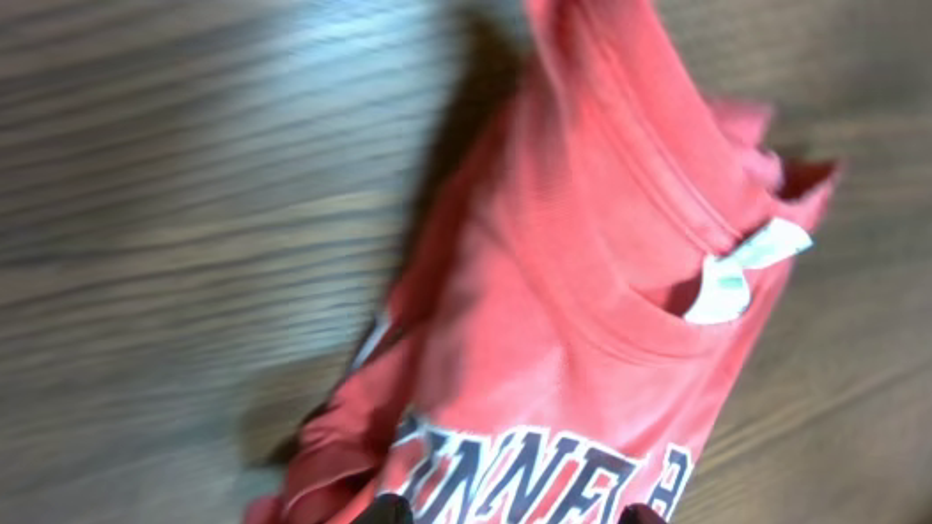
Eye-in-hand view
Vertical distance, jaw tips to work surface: 13.7 centimeters
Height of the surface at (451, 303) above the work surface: 4.0 centimeters
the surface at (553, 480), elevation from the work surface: 5.8 centimeters
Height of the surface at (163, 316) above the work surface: 0.0 centimeters
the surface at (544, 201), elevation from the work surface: 4.8 centimeters
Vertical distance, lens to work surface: 20.2 centimeters
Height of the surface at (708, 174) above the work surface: 5.0 centimeters
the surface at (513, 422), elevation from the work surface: 5.6 centimeters
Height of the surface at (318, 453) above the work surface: 1.5 centimeters
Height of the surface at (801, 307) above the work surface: 0.0 centimeters
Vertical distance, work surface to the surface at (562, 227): 5.0 centimeters
